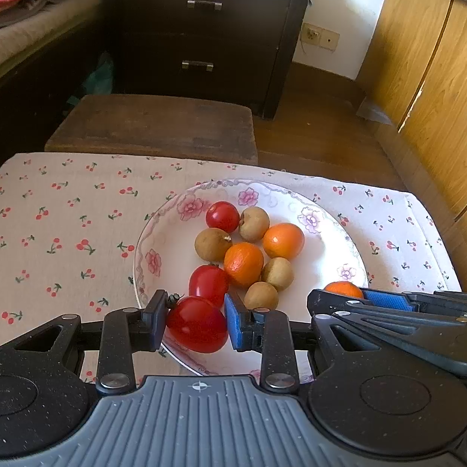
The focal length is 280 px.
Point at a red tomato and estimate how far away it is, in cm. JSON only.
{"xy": [195, 322], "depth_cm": 13.4}
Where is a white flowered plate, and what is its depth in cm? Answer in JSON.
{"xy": [165, 259], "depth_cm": 22.0}
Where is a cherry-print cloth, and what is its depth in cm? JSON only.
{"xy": [42, 246], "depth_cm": 23.0}
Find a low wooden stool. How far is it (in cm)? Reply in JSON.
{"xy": [105, 124], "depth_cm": 35.5}
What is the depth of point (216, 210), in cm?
23.8
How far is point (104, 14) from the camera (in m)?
0.59
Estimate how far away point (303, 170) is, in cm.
75.1
